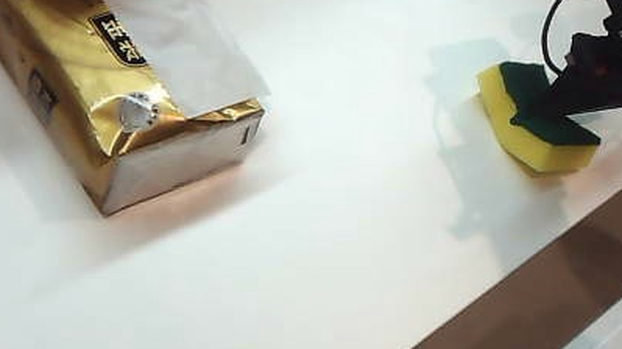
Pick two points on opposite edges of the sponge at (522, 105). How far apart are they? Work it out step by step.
Real span ≈ 10.7 cm
Endpoints: (491, 67), (573, 170)
Apparent span = √((573 − 491)² + (170 − 67)²) = 132 px
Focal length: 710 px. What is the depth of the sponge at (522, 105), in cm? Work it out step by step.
Depth = focal length × real span / apparent span = 710 × 10.7 / 132 = 57.6 cm
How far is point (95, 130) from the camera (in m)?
0.38
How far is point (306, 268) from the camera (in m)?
0.45
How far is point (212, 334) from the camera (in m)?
0.40
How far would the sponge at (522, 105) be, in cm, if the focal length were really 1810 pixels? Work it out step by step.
Depth = focal length × real span / apparent span = 1810 × 10.7 / 132 = 146.7 cm
